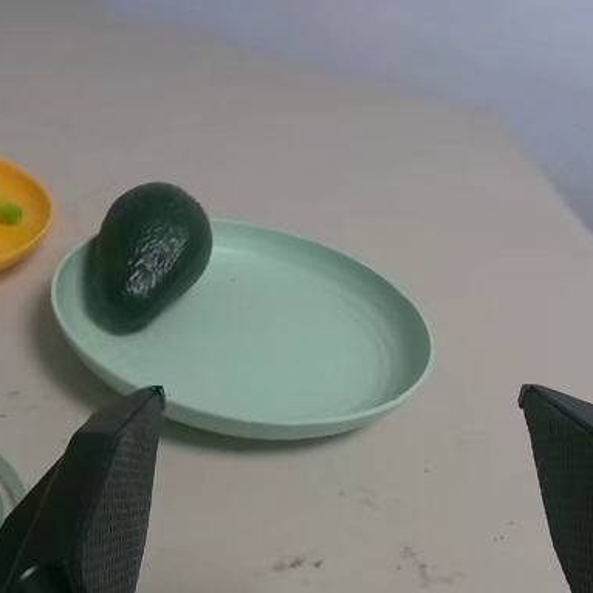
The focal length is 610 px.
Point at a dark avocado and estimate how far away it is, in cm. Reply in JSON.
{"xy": [150, 256], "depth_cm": 27.9}
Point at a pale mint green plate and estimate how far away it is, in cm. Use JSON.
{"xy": [285, 342], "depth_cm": 31.7}
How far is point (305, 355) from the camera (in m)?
0.312
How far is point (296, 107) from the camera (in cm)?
73.2
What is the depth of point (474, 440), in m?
0.297
